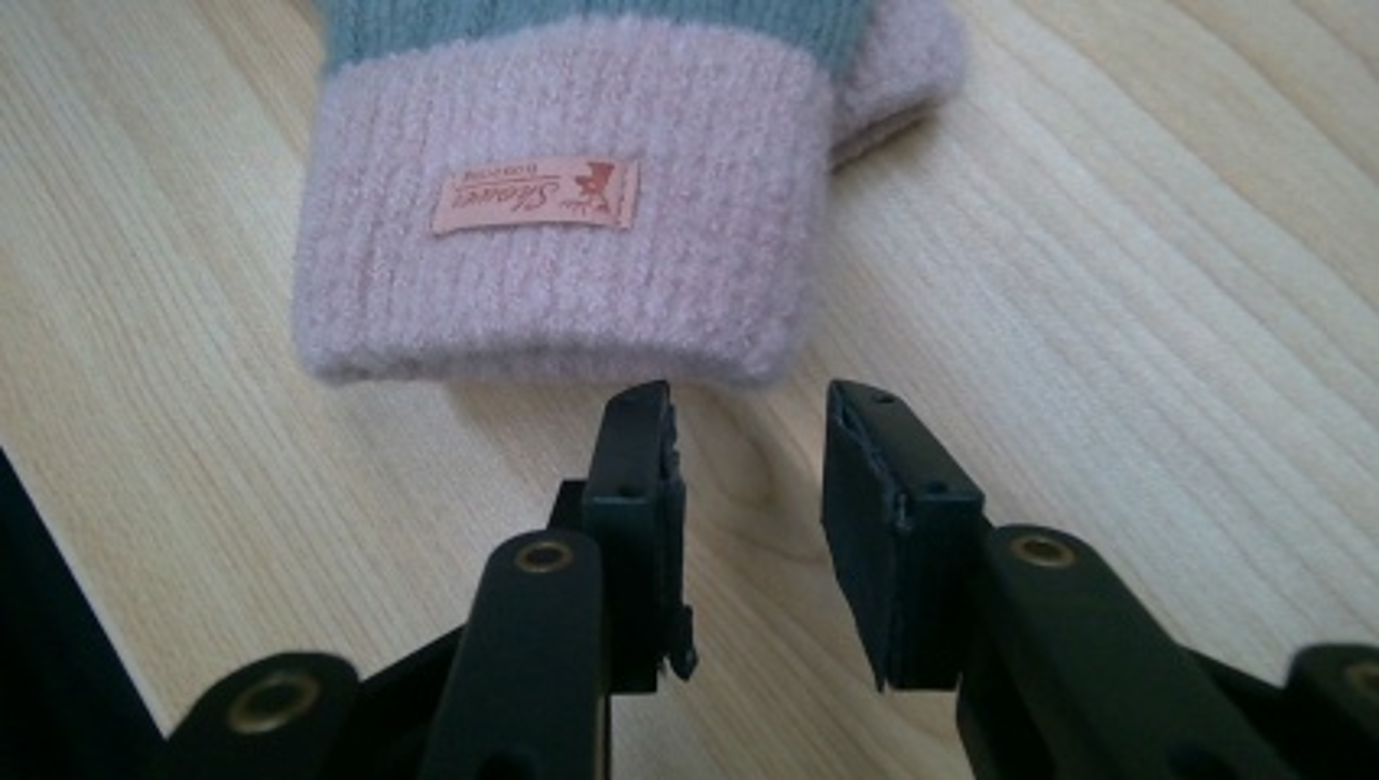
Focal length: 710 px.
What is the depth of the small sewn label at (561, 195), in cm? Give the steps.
Physical size: about 2.9 cm
Edge pixels: (439, 199), (634, 193)
Size in the image = sqrt((634 - 439)^2 + (199 - 193)^2) = 195 px
Depth = focal length * physical size / size in the image = 710 * 2.9 / 195 = 10.6 cm
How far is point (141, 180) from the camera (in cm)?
14.8
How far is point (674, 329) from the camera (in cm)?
9.9
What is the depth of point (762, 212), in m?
0.102
